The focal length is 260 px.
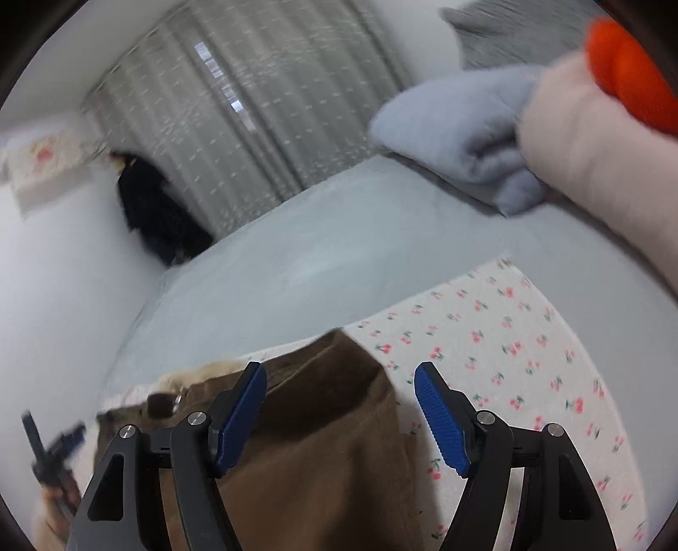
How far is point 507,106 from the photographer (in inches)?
11.54

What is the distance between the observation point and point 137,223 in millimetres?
1827

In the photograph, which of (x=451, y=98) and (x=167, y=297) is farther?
(x=167, y=297)

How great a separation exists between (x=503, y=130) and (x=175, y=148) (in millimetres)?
2573

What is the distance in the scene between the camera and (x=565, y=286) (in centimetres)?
23.0

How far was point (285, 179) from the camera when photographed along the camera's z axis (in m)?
2.112

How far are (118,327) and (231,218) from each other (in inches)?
56.42

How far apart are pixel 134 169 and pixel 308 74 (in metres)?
1.847

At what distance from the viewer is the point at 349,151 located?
6.666 ft

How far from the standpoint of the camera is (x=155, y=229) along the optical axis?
6.394 ft

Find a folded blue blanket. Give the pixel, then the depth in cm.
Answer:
(458, 136), 35.0 cm

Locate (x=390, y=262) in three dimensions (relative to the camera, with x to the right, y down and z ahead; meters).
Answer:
(0.084, -0.059, 0.440)

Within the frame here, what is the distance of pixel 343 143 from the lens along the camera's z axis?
6.523 ft

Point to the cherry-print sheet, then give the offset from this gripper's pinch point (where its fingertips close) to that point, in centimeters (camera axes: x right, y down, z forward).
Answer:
[509,360], offset (16.4, 2.7, 8.7)

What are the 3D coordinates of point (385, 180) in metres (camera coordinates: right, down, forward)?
(0.143, -0.378, 0.791)

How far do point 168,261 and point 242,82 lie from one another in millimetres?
1845

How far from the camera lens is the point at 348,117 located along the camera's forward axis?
1.859 metres

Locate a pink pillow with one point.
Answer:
(593, 148)

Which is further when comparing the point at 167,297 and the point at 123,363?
the point at 167,297

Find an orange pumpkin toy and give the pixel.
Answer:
[627,81]

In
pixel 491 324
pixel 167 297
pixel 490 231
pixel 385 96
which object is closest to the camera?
pixel 491 324
